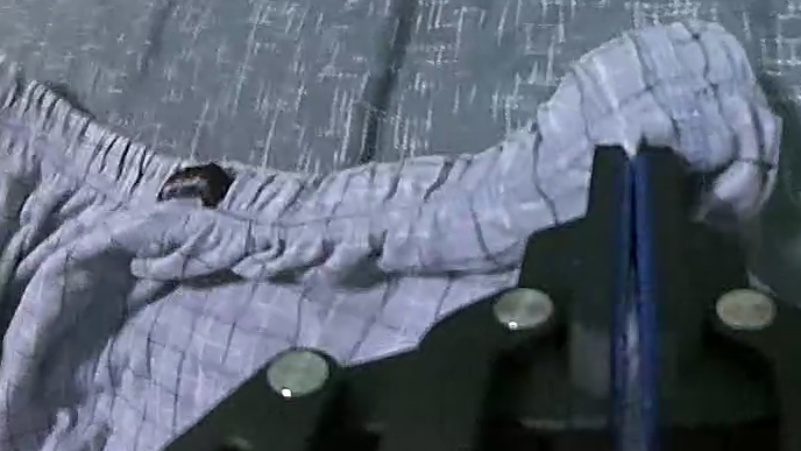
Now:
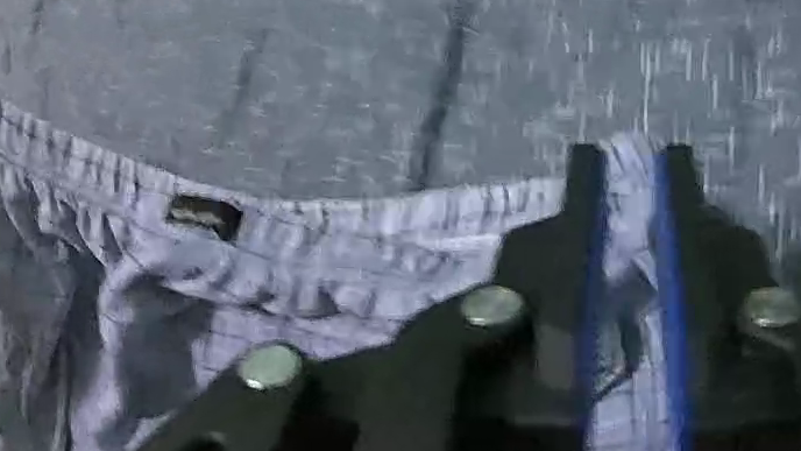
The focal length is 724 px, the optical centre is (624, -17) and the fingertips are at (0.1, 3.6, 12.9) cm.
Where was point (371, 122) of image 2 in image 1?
[305, 89]
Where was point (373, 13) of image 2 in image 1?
out of view
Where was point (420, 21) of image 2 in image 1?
out of view
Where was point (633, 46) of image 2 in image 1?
[625, 4]
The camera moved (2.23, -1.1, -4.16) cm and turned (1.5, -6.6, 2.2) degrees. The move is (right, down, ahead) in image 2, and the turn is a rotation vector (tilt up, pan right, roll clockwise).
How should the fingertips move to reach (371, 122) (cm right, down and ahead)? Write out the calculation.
In image 1: (305, 89)
Lens distortion: too large to triangulate
Estimated depth ~ 27.5 cm
Right of the camera ~ -10.2 cm
Down from the camera ~ 5.6 cm
Offset = (right, down, depth) - fingertips = (-10.2, 5.6, 27.5) - (0.1, 3.6, 12.9) = (-10.3, 2.0, 14.6) cm
Would closing now pinch that exact spot? no
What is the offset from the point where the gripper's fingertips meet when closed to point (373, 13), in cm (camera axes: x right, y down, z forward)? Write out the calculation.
In image 1: out of view, so can't triangulate
Estimated depth ~ 30.7 cm
Right of the camera ~ -11.1 cm
Down from the camera ~ 1.3 cm
Offset = (right, down, depth) - fingertips = (-11.1, 1.3, 30.7) - (0.1, 3.6, 12.9) = (-11.2, -2.3, 17.8) cm
Would closing now pinch that exact spot? no
